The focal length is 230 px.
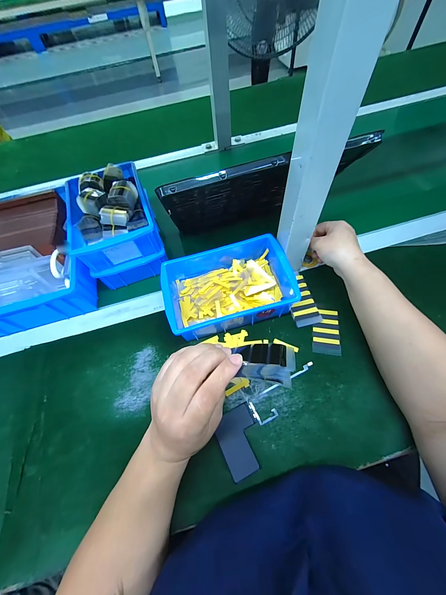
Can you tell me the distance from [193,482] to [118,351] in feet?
0.72

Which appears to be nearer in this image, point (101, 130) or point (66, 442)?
point (66, 442)

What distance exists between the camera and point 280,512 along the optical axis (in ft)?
0.73

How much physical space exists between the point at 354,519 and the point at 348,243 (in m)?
0.31

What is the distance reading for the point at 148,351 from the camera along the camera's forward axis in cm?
39.0

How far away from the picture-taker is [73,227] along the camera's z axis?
37.9 cm

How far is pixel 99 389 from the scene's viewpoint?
36.4 centimetres

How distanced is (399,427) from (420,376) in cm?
8.5

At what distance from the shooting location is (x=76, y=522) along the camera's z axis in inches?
11.28

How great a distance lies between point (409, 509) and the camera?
194 millimetres

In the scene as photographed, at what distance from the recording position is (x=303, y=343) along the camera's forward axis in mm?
375

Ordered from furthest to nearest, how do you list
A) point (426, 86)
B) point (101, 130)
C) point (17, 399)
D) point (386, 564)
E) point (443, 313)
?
point (426, 86), point (101, 130), point (443, 313), point (17, 399), point (386, 564)

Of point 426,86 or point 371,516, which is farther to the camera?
point 426,86

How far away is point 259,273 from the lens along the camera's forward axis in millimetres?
403

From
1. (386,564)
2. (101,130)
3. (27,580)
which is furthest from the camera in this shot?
(101,130)

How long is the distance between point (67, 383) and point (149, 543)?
0.25m

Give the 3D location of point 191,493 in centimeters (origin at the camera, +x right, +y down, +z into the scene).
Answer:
(-4.0, 24.5, 29.2)

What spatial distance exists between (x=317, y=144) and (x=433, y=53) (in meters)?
1.44

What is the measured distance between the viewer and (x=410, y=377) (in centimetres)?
28.1

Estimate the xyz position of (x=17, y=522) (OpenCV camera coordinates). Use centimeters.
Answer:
(-25.8, 28.1, 29.2)

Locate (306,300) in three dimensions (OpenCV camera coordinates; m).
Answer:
(0.145, 0.005, 0.405)

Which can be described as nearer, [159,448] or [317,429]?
[159,448]

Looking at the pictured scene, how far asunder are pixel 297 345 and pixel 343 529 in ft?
0.71
